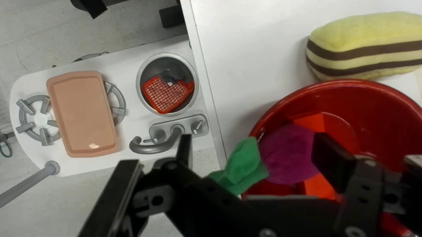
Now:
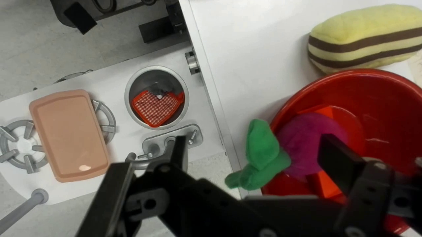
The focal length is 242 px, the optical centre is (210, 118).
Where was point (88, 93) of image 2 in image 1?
[101, 75]
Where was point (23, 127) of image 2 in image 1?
[40, 102]
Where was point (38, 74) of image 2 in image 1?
[60, 51]
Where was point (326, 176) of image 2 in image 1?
[312, 184]
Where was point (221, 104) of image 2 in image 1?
[214, 103]
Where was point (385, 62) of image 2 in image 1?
[384, 74]
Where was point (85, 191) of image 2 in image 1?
[96, 167]
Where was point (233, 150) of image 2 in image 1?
[222, 148]
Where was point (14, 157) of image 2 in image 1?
[31, 129]
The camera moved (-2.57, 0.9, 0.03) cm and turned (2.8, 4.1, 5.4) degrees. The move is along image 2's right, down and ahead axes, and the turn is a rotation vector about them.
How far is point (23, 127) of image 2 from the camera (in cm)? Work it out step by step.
Same point in image 1: (40, 102)
Lens distortion: small
Corrected for the turn = (40, 102) rotated by (-2.8, -4.1, -5.4) degrees = (13, 131)
Parallax in x = 13 - 23 = -10 px
Pixels from centre = 13 - 210 = -197 px
Depth = (focal length * move right - pixels from centre * move ahead) / parallax = (242 * (-2.57) - (-197) * 0.03) / (-10) = (-621.94 - (-5.91)) / (-10) = -616.03 / (-10) = 61.6 cm
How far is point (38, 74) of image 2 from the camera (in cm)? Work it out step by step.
Same point in image 1: (60, 51)
Lens distortion: small
Corrected for the turn = (60, 51) rotated by (-2.8, -4.1, -5.4) degrees = (31, 76)
Parallax in x = 31 - 38 = -7 px, too small to triangulate
Estimated depth ~ 101.9 cm
